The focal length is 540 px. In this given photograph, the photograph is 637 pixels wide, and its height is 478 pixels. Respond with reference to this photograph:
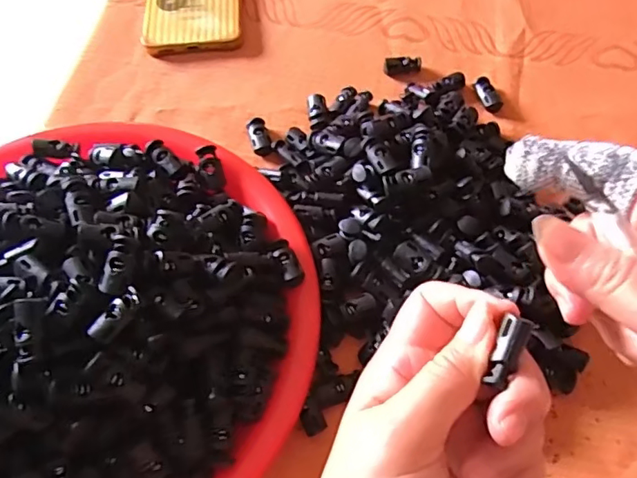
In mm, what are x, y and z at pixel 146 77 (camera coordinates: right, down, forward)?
(-131, -122, 406)

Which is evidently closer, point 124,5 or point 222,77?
point 222,77

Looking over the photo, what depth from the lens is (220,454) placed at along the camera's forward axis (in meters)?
0.245

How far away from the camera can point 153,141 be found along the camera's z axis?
1.091ft

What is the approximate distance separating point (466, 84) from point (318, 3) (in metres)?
0.146

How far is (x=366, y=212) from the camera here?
31.6 cm

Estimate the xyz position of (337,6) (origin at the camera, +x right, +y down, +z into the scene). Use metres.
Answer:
(0.016, -0.191, 0.440)

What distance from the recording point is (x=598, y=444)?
271mm

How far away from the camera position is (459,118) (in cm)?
35.3

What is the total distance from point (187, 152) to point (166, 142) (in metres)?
0.014

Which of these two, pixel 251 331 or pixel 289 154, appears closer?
pixel 251 331

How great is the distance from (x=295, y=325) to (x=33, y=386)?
0.122 meters

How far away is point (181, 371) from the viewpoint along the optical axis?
24.3cm

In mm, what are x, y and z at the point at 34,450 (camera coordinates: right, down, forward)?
(-122, 91, 231)

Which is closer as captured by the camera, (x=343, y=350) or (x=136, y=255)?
(x=136, y=255)

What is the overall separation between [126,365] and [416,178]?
181 millimetres

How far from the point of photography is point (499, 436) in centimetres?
18.1

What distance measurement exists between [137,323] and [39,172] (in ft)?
0.476

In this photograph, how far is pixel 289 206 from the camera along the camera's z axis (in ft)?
1.039

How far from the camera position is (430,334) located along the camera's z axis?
8.47 inches

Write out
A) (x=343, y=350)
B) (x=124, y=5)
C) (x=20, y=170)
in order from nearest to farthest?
(x=343, y=350) < (x=20, y=170) < (x=124, y=5)

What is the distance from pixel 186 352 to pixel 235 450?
5.1 centimetres

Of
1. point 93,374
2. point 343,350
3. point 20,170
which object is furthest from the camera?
point 20,170
